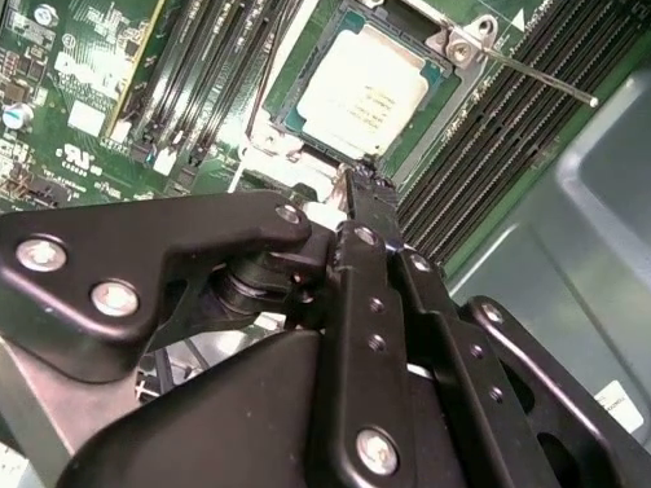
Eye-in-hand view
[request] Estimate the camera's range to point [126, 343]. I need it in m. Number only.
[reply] 0.067
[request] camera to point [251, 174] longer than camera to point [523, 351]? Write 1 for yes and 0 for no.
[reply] 1
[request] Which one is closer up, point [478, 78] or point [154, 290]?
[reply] point [154, 290]
